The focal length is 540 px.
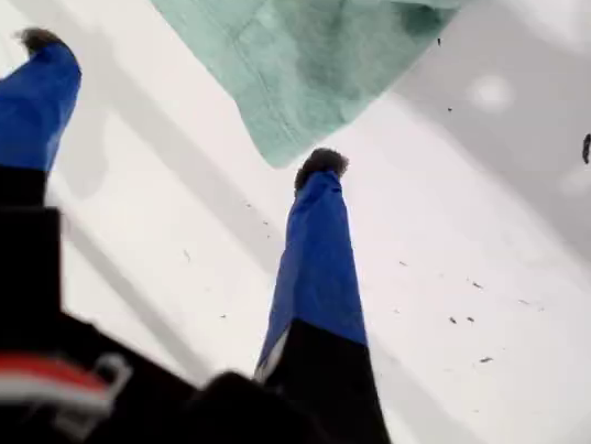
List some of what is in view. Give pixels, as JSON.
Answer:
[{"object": "tshirt", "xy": [325, 31]}]

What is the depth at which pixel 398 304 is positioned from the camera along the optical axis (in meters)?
0.273

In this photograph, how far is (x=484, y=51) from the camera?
0.606 feet

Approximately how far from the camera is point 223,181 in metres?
0.309

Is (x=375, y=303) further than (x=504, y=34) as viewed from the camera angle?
Yes

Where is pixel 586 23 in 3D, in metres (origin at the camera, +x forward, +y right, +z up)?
(0.161, 0.087, 0.060)

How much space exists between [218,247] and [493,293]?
17.6 cm

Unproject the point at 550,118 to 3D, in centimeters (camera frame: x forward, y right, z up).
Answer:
(18.3, 8.7, 3.5)

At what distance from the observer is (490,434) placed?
289 millimetres

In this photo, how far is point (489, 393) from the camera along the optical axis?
0.274 m

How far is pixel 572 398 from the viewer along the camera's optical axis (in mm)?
246

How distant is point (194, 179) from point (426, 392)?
18.0 cm

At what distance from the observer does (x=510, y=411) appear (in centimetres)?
27.2

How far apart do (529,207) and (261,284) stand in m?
0.184

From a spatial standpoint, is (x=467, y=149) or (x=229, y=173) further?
(x=229, y=173)

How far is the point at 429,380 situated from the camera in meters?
0.292

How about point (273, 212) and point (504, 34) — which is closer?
point (504, 34)

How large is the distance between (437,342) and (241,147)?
0.142 m
